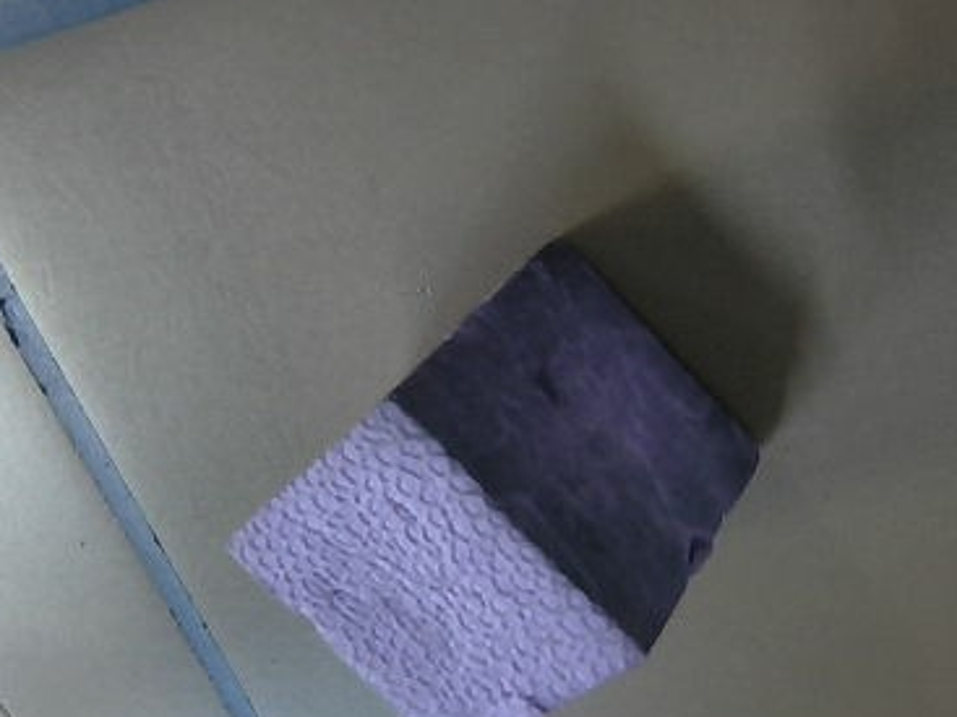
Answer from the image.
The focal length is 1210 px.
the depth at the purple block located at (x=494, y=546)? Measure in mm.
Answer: approximately 176mm
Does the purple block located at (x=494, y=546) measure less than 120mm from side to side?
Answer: yes
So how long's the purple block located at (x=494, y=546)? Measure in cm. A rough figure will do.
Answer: approximately 8cm
